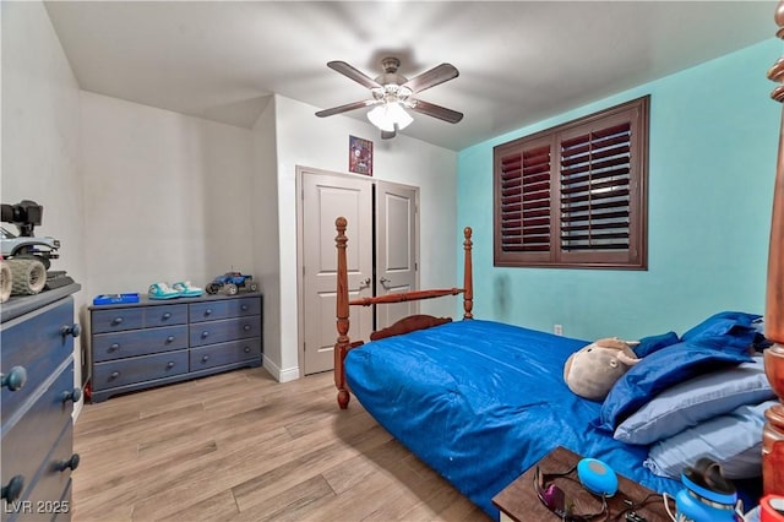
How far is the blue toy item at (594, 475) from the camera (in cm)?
77.8
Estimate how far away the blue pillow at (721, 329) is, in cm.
113.6
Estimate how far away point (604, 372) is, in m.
1.31
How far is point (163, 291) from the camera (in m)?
2.76
